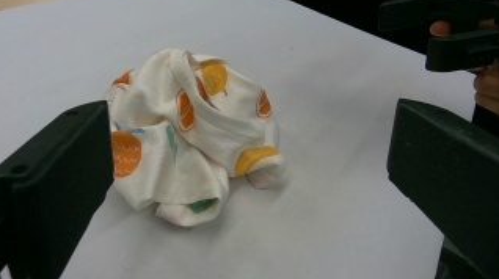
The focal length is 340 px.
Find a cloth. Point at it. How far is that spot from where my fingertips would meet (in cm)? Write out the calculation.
Where the fingertips would meet: pixel (255, 112), depth ≈ 11.2 cm
Cloth: pixel (195, 138), depth ≈ 24.3 cm
Ahead = object depth − fingertip depth = 24.3 − 11.2 = 13.1 cm
Right of the fingertips ≈ -3.0 cm
Down from the fingertips ≈ 2.7 cm
Straight-line distance = √(ahead² + right² + down²) = √(13.1² + (-3.0)² + 2.7²) = 13.7 cm
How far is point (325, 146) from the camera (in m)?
0.314
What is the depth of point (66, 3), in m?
0.458
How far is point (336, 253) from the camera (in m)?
0.228
